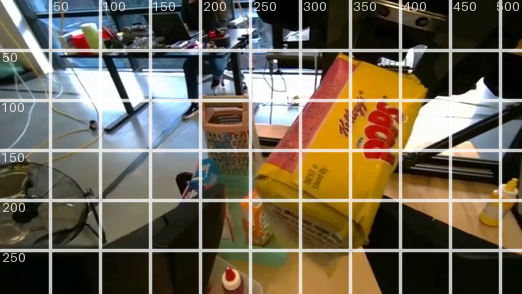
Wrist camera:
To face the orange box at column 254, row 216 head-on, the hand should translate 2.7 cm left and 22.5 cm down.
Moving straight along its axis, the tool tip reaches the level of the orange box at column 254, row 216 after 31.7 cm.
